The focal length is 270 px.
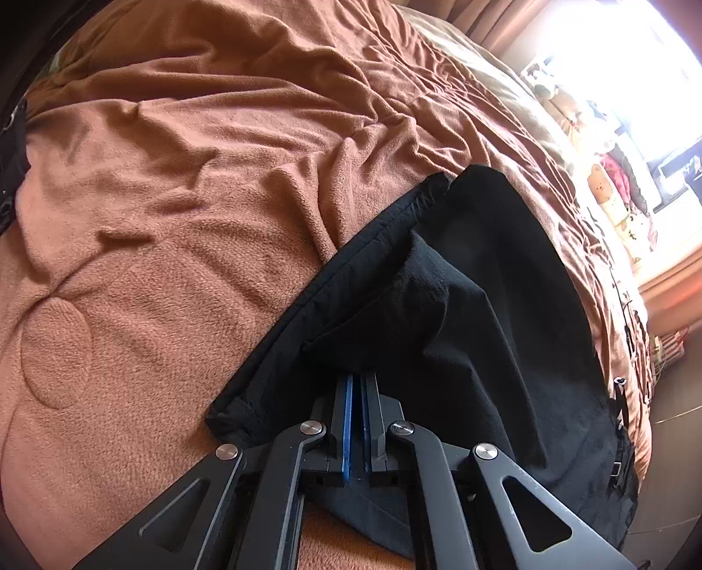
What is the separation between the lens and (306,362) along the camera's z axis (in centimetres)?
11.1

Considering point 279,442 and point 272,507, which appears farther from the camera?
point 279,442

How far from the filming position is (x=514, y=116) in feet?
1.352

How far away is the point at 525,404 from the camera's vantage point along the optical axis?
0.143 meters

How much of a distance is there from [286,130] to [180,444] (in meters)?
0.201

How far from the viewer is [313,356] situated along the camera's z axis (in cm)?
11.2

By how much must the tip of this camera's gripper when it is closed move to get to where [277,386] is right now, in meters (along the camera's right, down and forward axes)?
(-0.029, -0.002, -0.030)

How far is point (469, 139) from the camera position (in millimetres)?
245

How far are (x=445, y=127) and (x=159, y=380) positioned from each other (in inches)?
12.56

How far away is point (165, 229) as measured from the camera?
0.102m

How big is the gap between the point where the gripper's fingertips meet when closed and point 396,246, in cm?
7.7

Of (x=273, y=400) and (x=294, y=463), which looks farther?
(x=273, y=400)

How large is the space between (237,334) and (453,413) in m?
0.107

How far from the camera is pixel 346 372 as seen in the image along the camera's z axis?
0.113 m

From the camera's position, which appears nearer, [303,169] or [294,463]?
[294,463]

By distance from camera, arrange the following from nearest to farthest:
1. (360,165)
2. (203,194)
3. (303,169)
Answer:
(203,194) → (303,169) → (360,165)

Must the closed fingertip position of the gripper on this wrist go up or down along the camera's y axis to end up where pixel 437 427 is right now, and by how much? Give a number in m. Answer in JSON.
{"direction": "down", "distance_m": 0.025}

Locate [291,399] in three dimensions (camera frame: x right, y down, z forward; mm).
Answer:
(-24, 38, 102)

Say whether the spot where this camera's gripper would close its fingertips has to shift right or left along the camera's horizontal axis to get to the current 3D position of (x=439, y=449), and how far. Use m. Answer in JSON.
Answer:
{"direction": "right", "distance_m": 0.025}

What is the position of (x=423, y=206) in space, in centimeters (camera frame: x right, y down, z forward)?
(5.2, -7.0, 18.1)

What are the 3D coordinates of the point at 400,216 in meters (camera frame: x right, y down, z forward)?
(0.032, -0.057, 0.166)

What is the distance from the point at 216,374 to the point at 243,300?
34mm

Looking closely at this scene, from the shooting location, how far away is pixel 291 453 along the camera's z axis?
0.066 m

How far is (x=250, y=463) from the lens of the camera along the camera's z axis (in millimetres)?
67

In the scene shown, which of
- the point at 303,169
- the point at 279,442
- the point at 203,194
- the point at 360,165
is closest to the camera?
the point at 279,442

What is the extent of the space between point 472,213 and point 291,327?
15.9 cm

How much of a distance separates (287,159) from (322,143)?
4.0cm
